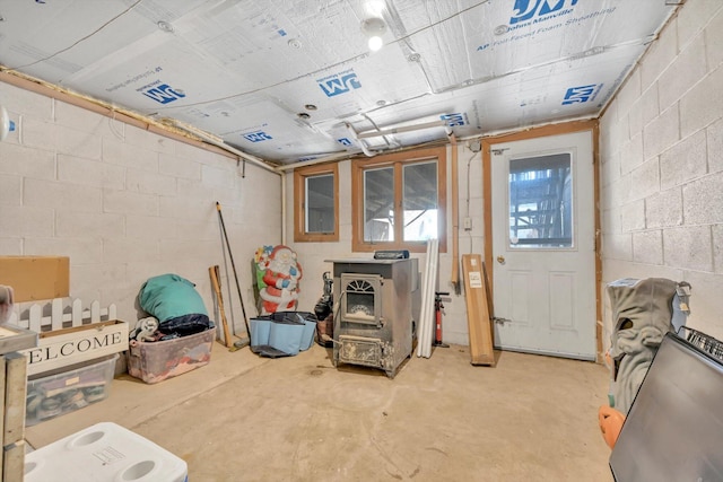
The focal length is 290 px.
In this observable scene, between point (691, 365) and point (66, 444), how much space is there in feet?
6.74

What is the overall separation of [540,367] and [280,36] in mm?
3229

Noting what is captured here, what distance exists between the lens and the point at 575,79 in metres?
2.13

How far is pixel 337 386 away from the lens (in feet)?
7.48

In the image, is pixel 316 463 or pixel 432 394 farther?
pixel 432 394

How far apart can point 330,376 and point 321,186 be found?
255 cm

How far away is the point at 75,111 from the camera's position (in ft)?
7.25

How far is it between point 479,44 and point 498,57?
206 millimetres

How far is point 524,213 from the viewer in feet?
9.71

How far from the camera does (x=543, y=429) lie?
173cm

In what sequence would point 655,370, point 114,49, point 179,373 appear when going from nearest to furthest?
point 655,370, point 114,49, point 179,373

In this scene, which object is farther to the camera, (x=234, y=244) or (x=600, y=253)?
(x=234, y=244)

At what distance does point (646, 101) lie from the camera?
1.79 metres

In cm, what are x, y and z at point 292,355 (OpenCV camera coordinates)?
(-69, 114, 292)

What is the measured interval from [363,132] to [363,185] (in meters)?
0.80

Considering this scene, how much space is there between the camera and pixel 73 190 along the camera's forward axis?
2.21m

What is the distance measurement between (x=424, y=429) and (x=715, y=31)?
2327 mm

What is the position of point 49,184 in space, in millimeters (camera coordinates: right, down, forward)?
(-2228, -403, 2086)

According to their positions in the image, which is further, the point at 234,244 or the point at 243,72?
the point at 234,244

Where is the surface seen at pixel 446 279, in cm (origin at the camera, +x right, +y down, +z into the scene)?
(95, 43, 324)

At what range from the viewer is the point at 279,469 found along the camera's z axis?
1442 millimetres

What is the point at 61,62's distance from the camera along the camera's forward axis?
1.87 m

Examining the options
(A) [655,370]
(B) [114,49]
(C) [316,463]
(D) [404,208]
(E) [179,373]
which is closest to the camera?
(A) [655,370]
